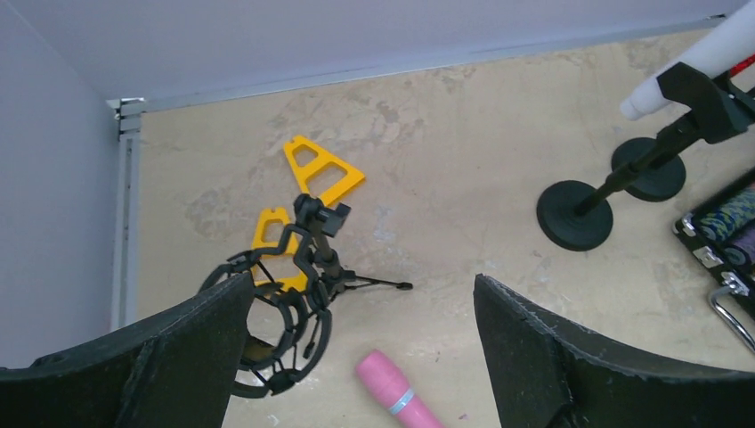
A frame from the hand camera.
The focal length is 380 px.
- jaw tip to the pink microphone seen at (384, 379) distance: 338 millimeters
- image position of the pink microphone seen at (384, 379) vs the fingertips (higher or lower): lower
